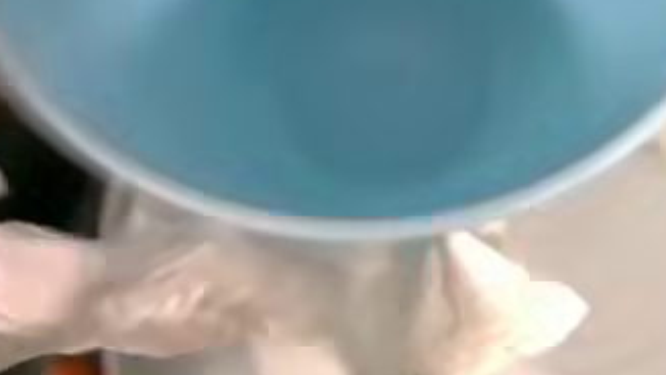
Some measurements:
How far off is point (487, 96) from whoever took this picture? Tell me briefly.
14.8 centimetres from the camera.
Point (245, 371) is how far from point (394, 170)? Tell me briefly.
approx 5.4 centimetres
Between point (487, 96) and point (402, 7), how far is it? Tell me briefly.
Somewhere around 2.9 centimetres.
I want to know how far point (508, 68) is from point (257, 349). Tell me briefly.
Roughly 8.3 centimetres.
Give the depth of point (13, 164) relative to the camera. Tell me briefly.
Close to 14.6 centimetres.
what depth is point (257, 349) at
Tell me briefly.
Looks like 14.2 centimetres.
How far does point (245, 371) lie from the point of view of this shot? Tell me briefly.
Maybe 14.2 centimetres.
